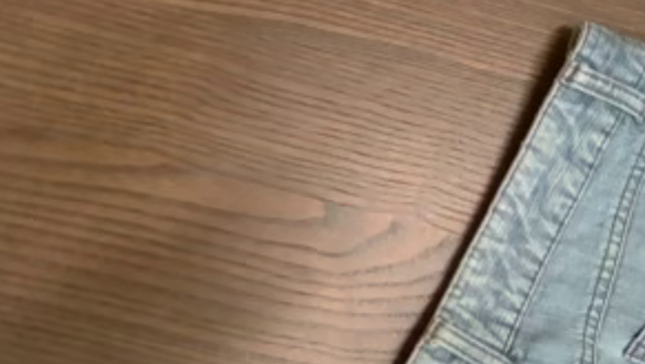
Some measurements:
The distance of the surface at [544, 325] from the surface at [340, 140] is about 14 centimetres.
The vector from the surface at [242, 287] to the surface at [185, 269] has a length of 3 centimetres.
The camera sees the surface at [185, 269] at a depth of 36 centimetres.
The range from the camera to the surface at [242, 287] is 37 centimetres.
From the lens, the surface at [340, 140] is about 38 centimetres away.
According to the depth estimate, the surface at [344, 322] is 37 centimetres from the camera.
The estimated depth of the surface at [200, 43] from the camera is 37 centimetres.
